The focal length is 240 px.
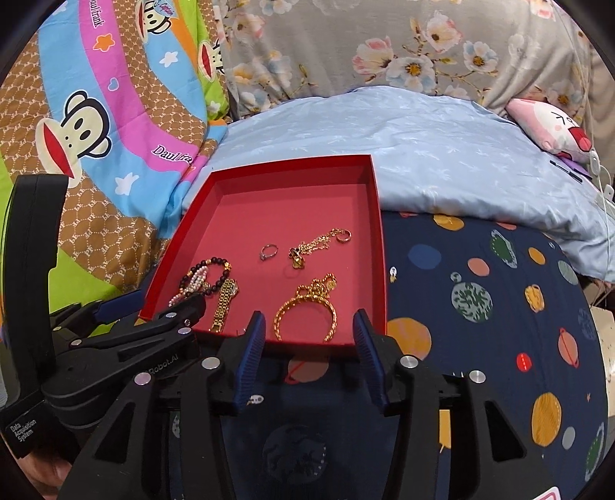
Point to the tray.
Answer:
(374, 215)

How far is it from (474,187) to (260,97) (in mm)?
1021

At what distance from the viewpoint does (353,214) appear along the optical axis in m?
0.293

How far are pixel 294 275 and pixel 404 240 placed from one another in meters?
0.144

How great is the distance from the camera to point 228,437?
0.150 meters

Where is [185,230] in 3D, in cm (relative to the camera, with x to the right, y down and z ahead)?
(-16.2, -3.7, 28.2)

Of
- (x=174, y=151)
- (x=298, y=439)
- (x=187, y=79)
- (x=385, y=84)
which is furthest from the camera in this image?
(x=385, y=84)

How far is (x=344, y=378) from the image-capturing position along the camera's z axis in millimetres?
178

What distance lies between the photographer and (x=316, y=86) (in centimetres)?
85.5

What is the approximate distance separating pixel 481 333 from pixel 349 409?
14.3 cm

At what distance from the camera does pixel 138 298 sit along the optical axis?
0.559ft

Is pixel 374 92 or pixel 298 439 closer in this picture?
pixel 298 439

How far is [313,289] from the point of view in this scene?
23.9 cm

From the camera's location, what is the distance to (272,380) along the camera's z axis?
0.185m

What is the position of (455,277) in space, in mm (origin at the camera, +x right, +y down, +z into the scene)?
(164, 21, 230)

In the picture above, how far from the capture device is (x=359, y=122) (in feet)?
1.990

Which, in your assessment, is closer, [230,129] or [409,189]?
[409,189]

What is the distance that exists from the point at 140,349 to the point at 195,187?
40.9 centimetres
